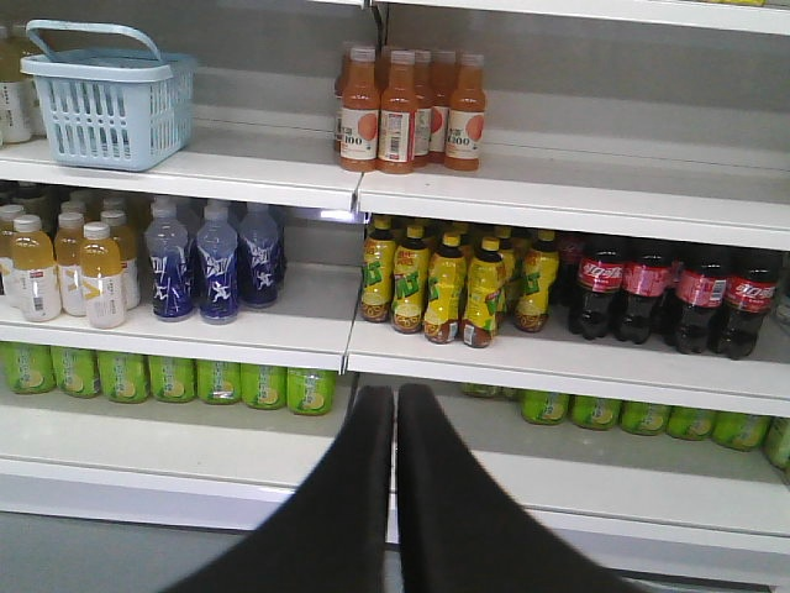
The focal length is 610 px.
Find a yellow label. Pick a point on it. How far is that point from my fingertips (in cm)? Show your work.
Where the fingertips would meet: at (392, 430), depth ≈ 12.0 cm
Yellow label: at (379, 252), depth ≈ 96.8 cm
Ahead = object depth - fingertip depth = 96.8 - 12.0 = 84.8 cm
Right of the fingertips ≈ -1.9 cm
Down from the fingertips ≈ -7.0 cm
Straight-line distance = √(ahead² + right² + down²) = √(84.8² + (-1.9)² + (-7.0)²) = 85.1 cm
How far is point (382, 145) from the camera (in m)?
0.91
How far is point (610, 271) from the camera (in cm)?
112.3
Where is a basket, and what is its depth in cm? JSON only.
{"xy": [116, 105], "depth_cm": 82.1}
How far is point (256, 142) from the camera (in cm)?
99.4
